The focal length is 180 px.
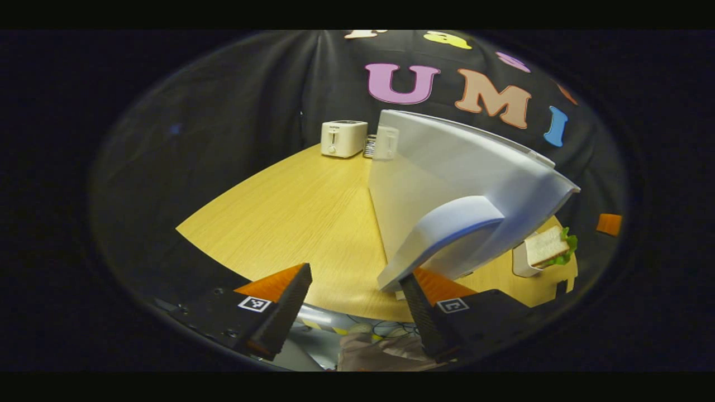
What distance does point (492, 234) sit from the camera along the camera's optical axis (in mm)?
76

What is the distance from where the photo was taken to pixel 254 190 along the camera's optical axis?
1.259 ft

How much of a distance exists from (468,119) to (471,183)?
2.280 feet

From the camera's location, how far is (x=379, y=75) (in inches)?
21.36

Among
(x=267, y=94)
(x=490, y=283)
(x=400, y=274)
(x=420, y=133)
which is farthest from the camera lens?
(x=267, y=94)

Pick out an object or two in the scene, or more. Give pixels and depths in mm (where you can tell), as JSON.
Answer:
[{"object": "white toaster", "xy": [342, 138], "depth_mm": 561}, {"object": "sandwich", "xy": [551, 246]}]

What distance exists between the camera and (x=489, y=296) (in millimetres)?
68

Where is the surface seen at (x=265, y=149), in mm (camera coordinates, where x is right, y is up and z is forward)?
(-393, 262, 655)

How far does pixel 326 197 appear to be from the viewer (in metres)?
0.386

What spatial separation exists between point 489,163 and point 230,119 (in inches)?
26.36

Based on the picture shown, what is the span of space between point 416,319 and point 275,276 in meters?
0.104

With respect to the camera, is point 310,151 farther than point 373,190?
Yes

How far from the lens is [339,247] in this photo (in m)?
0.274

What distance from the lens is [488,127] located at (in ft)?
1.713

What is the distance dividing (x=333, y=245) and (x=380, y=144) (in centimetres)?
22.4

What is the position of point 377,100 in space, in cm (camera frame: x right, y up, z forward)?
(8.2, 48.4, 62.3)

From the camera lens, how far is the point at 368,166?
0.555m

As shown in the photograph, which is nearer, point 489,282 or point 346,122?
point 489,282
